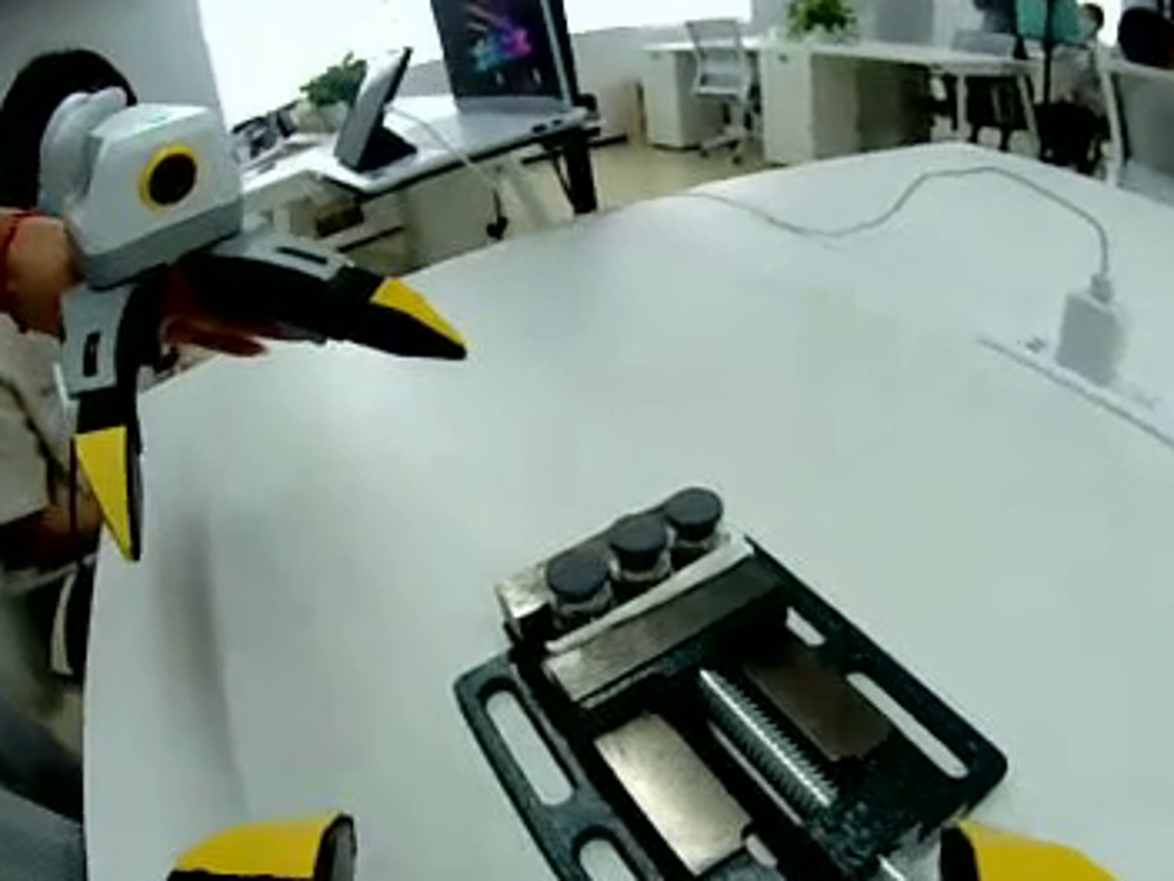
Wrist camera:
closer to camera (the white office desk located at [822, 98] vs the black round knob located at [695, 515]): the black round knob
